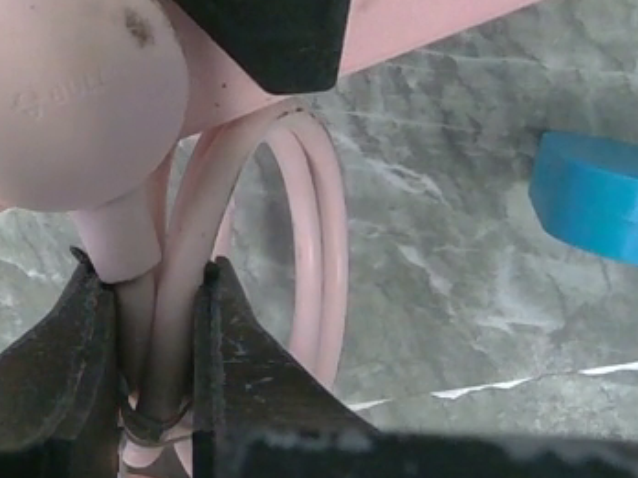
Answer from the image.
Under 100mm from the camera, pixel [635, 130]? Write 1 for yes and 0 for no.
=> 0
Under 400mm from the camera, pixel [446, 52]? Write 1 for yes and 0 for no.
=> 1
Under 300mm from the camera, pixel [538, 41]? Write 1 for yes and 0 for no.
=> 1
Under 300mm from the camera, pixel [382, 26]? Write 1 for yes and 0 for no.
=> 1
